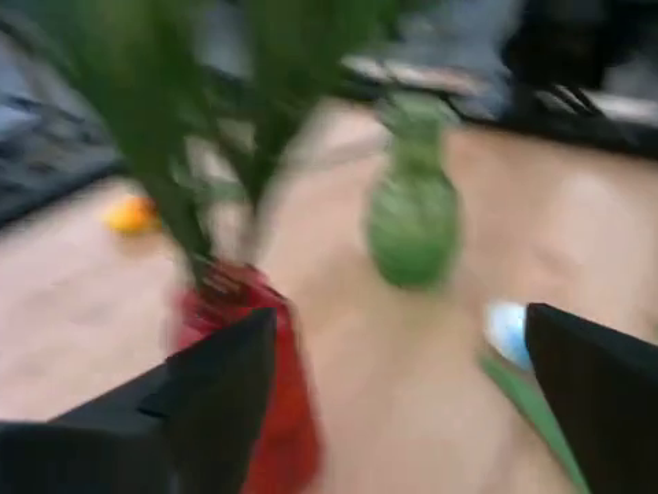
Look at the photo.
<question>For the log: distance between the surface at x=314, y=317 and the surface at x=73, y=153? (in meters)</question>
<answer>They're about 3.050 m apart.</answer>
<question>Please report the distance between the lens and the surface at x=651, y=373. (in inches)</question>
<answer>Somewhere near 2.5 in.</answer>
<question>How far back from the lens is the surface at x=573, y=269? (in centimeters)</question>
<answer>Maybe 35.4 cm.</answer>
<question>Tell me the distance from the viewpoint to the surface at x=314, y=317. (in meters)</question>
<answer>It's about 0.339 m away.</answer>
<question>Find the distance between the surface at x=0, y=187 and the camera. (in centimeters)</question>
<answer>Looks like 256.0 cm.</answer>
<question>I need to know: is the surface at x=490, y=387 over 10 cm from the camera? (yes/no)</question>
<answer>Yes.</answer>
